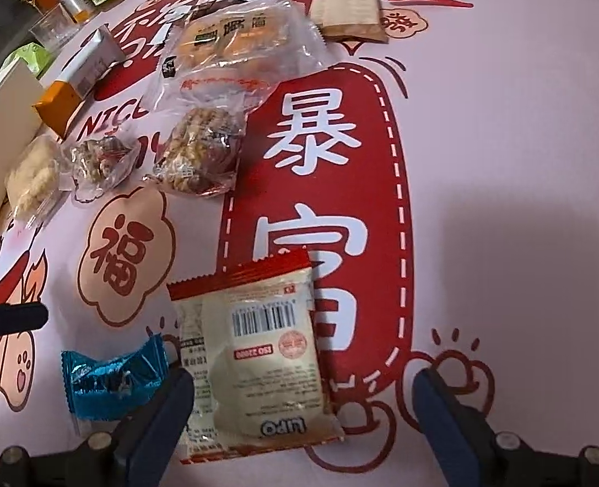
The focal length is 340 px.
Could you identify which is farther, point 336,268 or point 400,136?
point 400,136

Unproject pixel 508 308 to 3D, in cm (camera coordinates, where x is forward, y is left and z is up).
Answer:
(12.7, -9.3, -2.7)

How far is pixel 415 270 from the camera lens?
0.471ft

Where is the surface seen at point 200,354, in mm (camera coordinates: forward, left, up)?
(133, 42, -46)

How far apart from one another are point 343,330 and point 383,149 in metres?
0.098

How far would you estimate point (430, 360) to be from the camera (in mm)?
126

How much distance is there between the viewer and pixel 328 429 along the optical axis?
0.372ft

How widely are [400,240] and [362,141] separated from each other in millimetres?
63

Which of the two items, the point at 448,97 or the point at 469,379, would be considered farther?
the point at 448,97

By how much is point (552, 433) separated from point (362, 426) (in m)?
0.089

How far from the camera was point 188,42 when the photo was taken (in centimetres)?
20.4

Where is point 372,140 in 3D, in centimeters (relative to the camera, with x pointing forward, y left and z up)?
(17.8, -4.0, 5.8)

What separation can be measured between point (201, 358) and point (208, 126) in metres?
0.115

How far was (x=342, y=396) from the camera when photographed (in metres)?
0.128

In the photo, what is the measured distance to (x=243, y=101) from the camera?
17.6 centimetres

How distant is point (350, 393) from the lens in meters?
0.128

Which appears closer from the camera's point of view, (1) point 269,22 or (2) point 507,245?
(2) point 507,245

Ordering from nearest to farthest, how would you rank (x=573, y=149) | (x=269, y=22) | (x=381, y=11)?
(x=573, y=149)
(x=269, y=22)
(x=381, y=11)

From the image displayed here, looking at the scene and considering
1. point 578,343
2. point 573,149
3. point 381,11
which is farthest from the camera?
point 381,11

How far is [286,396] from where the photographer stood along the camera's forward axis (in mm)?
120

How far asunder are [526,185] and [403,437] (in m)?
0.139

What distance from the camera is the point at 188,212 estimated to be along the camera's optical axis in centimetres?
18.5

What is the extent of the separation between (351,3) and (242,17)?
95 mm
